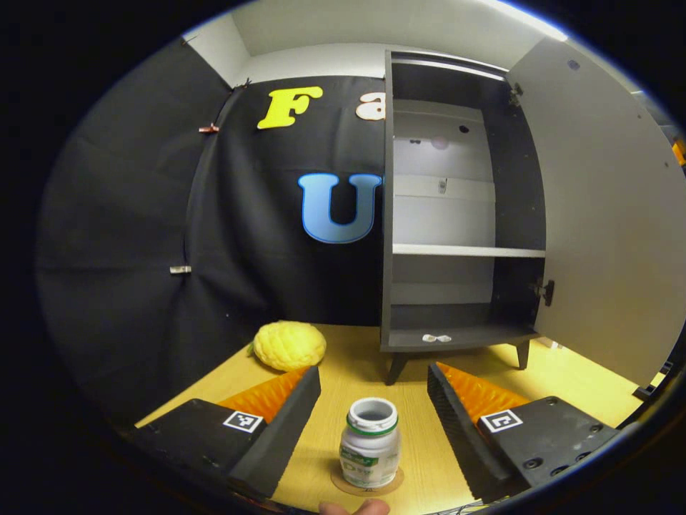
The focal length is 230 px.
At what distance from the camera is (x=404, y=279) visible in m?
0.64

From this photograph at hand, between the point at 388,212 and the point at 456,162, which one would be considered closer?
the point at 388,212

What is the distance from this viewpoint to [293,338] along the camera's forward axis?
0.48 metres

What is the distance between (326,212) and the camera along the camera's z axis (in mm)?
823

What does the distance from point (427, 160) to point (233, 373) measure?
873mm

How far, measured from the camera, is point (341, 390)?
41.6 centimetres

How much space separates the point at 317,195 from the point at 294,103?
572 mm

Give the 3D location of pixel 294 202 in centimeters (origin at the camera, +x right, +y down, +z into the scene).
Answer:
(-18.6, -23.3, 83.1)

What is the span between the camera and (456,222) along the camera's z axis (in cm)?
61.8

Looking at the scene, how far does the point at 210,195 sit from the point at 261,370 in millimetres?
799

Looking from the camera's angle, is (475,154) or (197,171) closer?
(475,154)

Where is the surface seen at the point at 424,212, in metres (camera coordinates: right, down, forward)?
(0.235, -0.153, 0.628)

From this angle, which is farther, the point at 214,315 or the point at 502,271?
the point at 214,315

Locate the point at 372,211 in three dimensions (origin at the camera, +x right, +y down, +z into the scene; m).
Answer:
(0.105, -0.191, 0.809)

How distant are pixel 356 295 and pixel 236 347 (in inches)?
24.59

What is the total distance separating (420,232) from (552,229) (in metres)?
0.38

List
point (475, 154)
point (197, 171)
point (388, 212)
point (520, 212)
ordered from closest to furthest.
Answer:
1. point (388, 212)
2. point (520, 212)
3. point (475, 154)
4. point (197, 171)

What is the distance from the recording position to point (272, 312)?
34.25 inches

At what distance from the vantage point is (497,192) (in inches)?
22.26

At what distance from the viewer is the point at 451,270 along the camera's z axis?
24.28 inches

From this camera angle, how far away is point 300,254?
83.9cm

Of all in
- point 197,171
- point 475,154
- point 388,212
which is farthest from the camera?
point 197,171

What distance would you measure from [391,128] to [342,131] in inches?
22.07
